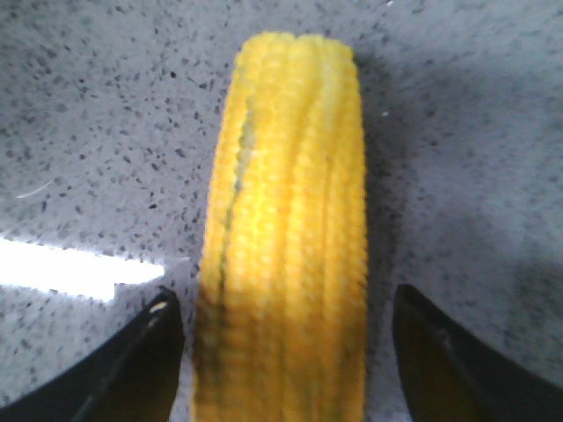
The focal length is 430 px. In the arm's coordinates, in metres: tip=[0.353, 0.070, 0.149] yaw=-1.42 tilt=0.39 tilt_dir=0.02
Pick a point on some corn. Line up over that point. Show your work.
Corn: at (280, 346)
Spot straight below the gripper: (287, 318)
Error right in the image ≈ -0.003 m
Error up in the image ≈ -0.005 m
Image right, in the arm's axes = (cos(yaw), sin(yaw)) = (cos(-1.42), sin(-1.42)) = (0.150, -0.989)
Image up, in the arm's axes = (-sin(yaw), cos(yaw)) = (0.989, 0.150)
Move = error right × image right + error up × image up = -0.003 × (0.150, -0.989) + (-0.005) × (0.989, 0.150) = (-0.005, 0.002) m
Goal = tip + move = (0.353, 0.070) + (-0.005, 0.002) = (0.348, 0.072) m
Distance to move = √((-0.005)² + 0.002²) = 0.005 m
Lined up already (within 0.02 m)? 0.005 < 0.02, so yes
